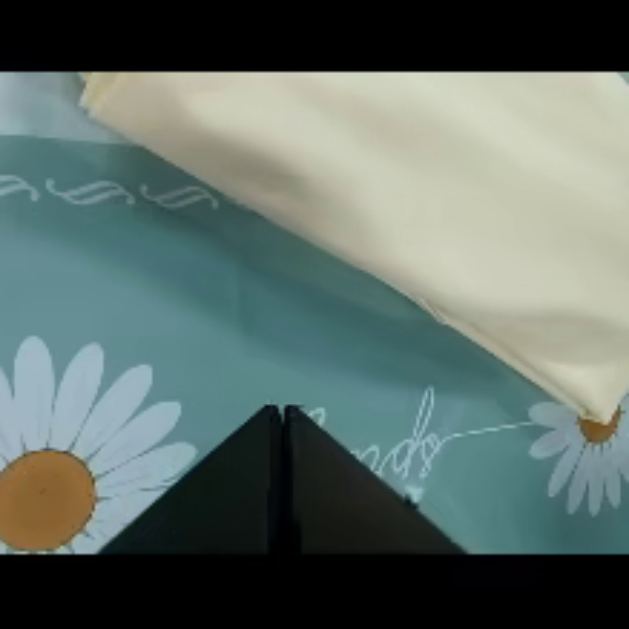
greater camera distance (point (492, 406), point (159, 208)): point (492, 406)
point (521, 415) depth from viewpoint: 37.0cm
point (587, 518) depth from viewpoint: 40.2cm
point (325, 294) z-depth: 30.3cm
